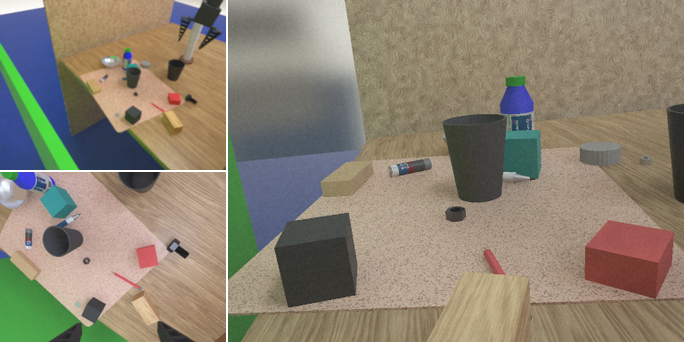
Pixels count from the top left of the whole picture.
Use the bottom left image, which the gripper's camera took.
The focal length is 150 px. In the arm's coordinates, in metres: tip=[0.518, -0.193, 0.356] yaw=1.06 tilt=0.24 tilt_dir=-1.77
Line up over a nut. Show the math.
Nut: pixel (88, 261)
Going straight down, the gripper lands at: (142, 263)
Gap right in the picture ≈ -0.166 m
Gap up in the picture ≈ -0.002 m
Picture right, in the arm's axes = (cos(yaw), sin(yaw)) = (cos(1.06), sin(1.06)) = (0.489, 0.872)
Picture up, in the arm's axes = (-sin(yaw), cos(yaw)) = (-0.872, 0.489)
Move = gap right × picture right + gap up × picture up = -0.166 × (0.489, 0.872) + (-0.002) × (-0.872, 0.489) = (-0.079, -0.146) m
Goal = tip + move = (0.518, -0.193) + (-0.079, -0.146) = (0.439, -0.339) m
Distance to move = √((-0.079)² + (-0.146)²) = 0.166 m
Already lined up (within 0.02 m)? 0.166 ≥ 0.02, so no
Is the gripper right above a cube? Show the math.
Cube: pixel (93, 310)
Going straight down, the gripper lands at: (142, 263)
Gap right in the picture ≈ -0.144 m
Gap up in the picture ≈ -0.145 m
Picture right, in the arm's axes = (cos(yaw), sin(yaw)) = (cos(1.06), sin(1.06)) = (0.489, 0.872)
Picture up, in the arm's axes = (-sin(yaw), cos(yaw)) = (-0.872, 0.489)
Move = gap right × picture right + gap up × picture up = -0.144 × (0.489, 0.872) + (-0.145) × (-0.872, 0.489) = (0.056, -0.196) m
Goal = tip + move = (0.518, -0.193) + (0.056, -0.196) = (0.574, -0.389) m
Distance to move = √(0.056² + (-0.196)²) = 0.204 m
Lined up (within 0.02 m)? 0.204 ≥ 0.02, so no
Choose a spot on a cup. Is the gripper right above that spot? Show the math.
Cup: pixel (139, 176)
Going straight down, the gripper lands at: (142, 263)
Gap right in the picture ≈ -0.016 m
Gap up in the picture ≈ 0.218 m
Picture right, in the arm's axes = (cos(yaw), sin(yaw)) = (cos(1.06), sin(1.06)) = (0.489, 0.872)
Picture up, in the arm's axes = (-sin(yaw), cos(yaw)) = (-0.872, 0.489)
Move = gap right × picture right + gap up × picture up = -0.016 × (0.489, 0.872) + 0.218 × (-0.872, 0.489) = (-0.198, 0.093) m
Goal = tip + move = (0.518, -0.193) + (-0.198, 0.093) = (0.320, -0.100) m
Distance to move = √((-0.198)² + 0.093²) = 0.219 m
Lined up (within 0.02 m)? 0.219 ≥ 0.02, so no
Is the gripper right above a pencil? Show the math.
Pencil: pixel (127, 280)
Going straight down, the gripper lands at: (142, 263)
Gap right in the picture ≈ -0.045 m
Gap up in the picture ≈ -0.059 m
Picture right, in the arm's axes = (cos(yaw), sin(yaw)) = (cos(1.06), sin(1.06)) = (0.489, 0.872)
Picture up, in the arm's axes = (-sin(yaw), cos(yaw)) = (-0.872, 0.489)
Move = gap right × picture right + gap up × picture up = -0.045 × (0.489, 0.872) + (-0.059) × (-0.872, 0.489) = (0.029, -0.068) m
Goal = tip + move = (0.518, -0.193) + (0.029, -0.068) = (0.547, -0.261) m
Distance to move = √(0.029² + (-0.068)²) = 0.074 m
Lined up (within 0.02 m)? 0.074 ≥ 0.02, so no
